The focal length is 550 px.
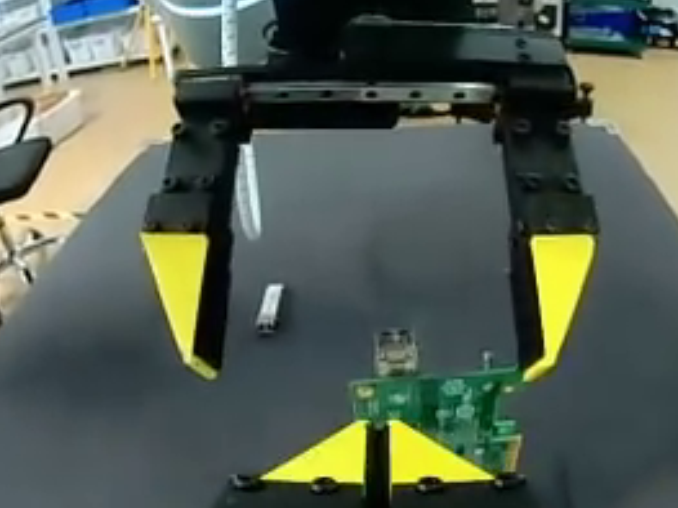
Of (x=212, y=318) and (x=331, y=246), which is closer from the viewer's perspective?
(x=212, y=318)

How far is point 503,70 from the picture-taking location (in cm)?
16.3

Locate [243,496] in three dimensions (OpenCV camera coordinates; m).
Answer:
(-0.016, 0.039, 0.080)

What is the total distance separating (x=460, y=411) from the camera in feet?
0.658

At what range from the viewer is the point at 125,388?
1.298ft

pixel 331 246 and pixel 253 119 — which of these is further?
pixel 331 246

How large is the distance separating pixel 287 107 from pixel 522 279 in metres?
0.099

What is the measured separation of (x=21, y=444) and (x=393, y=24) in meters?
0.392

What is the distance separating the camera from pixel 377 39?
167 millimetres

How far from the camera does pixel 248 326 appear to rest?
1.448 feet

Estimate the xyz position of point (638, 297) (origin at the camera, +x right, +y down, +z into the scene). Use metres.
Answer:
(0.249, 0.039, 0.407)

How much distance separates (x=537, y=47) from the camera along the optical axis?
162 millimetres

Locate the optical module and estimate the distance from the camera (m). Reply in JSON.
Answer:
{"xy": [269, 308], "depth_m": 0.444}

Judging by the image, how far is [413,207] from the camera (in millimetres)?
558

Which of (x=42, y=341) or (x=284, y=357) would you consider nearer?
(x=284, y=357)

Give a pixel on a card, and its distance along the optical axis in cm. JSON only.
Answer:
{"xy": [439, 406], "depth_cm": 20.0}

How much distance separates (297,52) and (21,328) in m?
0.432

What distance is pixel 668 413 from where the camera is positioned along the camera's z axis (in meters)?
0.311

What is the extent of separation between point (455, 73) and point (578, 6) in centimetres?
364.6
